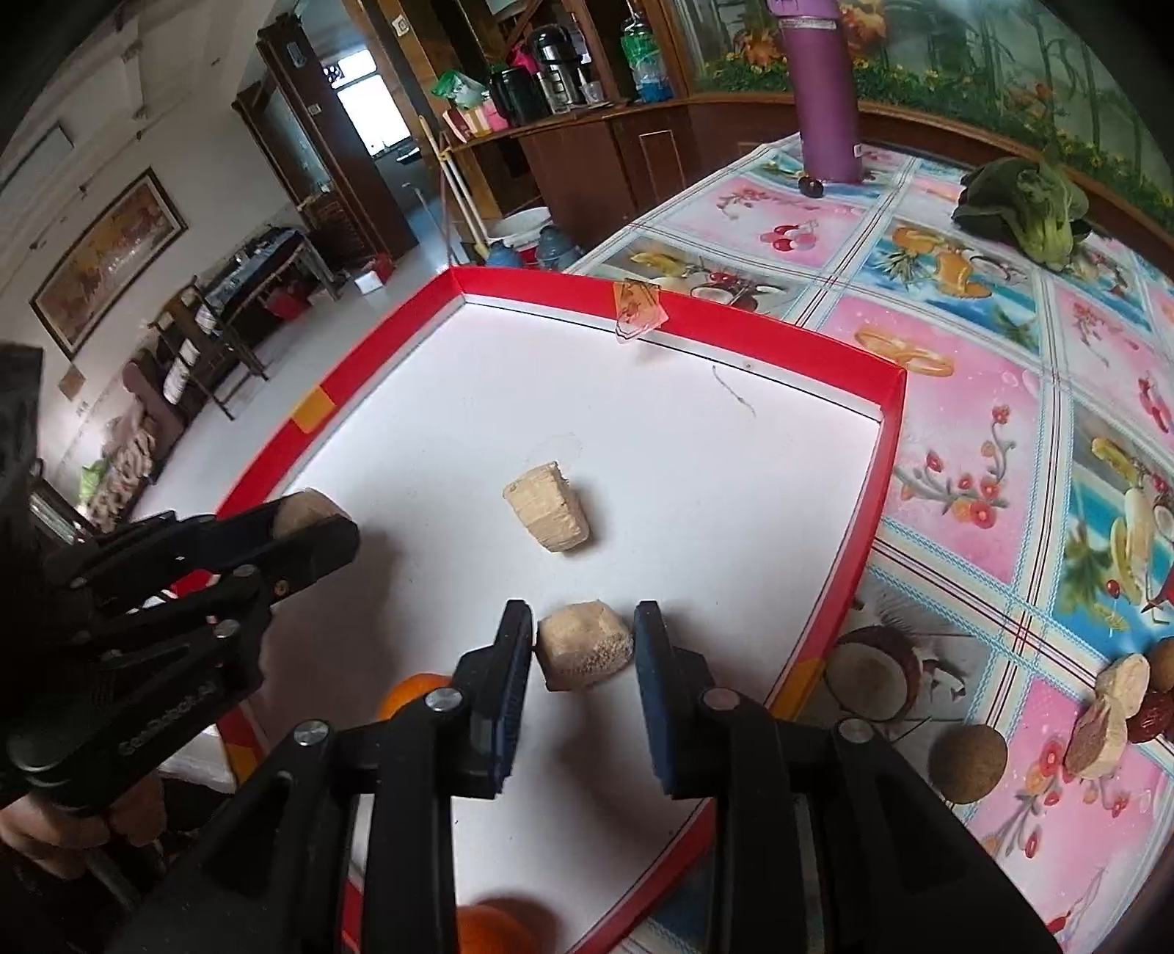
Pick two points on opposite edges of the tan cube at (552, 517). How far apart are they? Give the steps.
Real size: about 2.7 cm
Endpoints: (526, 473), (570, 548)
Size in pixels = sqrt((570 - 526)^2 + (548 - 473)^2) = 87 px
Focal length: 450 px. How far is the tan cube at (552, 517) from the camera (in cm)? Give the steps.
Distance from the camera = focal length * real size / size in pixels = 450 * 2.7 / 87 = 14.0 cm
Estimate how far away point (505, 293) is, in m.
0.245
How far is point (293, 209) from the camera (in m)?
3.177
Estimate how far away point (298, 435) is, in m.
0.218
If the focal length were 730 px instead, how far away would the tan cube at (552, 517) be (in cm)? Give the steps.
Distance from the camera = focal length * real size / size in pixels = 730 * 2.7 / 87 = 22.7 cm
